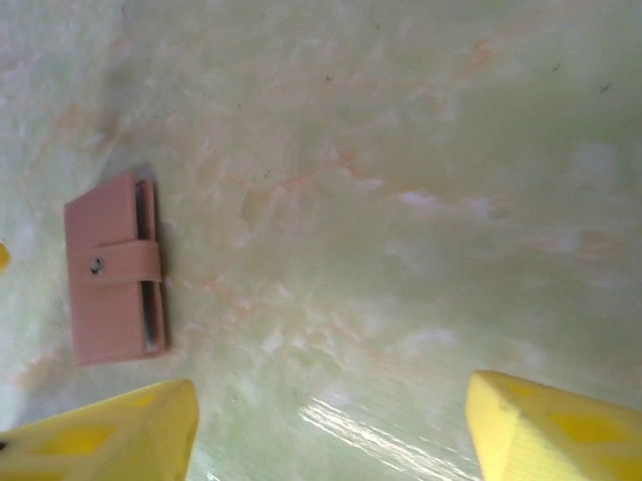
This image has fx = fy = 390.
Operator: If the brown strap at (132, 261) were pushed sideways toward the image's nearest edge, would it go left or right?
Robot: left
Operator: Which vertical rule-of-thirds line is the card holder at (110, 222) farther from: right or left?
Robot: right
